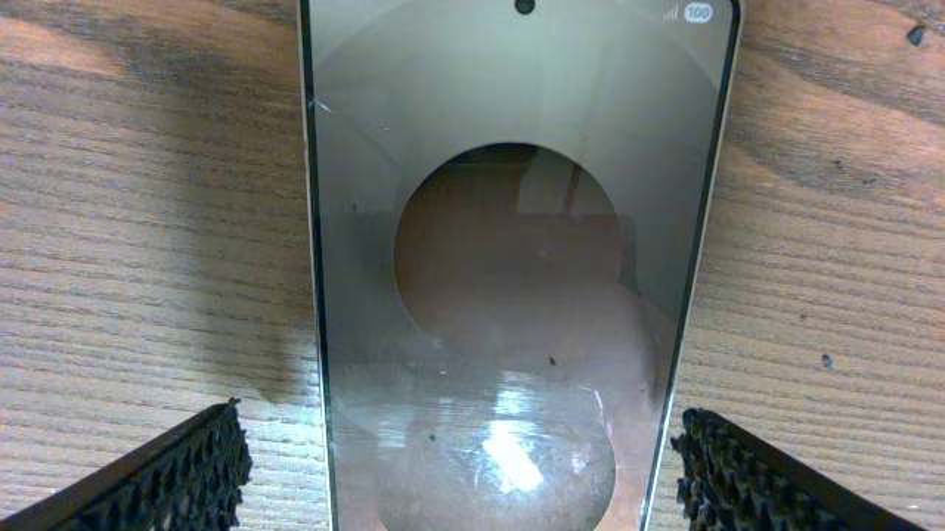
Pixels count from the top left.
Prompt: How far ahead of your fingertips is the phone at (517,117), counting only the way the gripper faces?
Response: It's 1.8 cm.

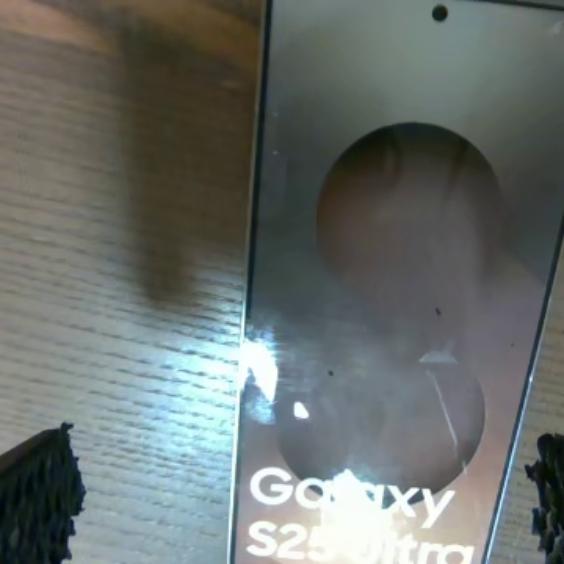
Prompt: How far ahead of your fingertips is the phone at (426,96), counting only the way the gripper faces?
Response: It's 5.0 cm.

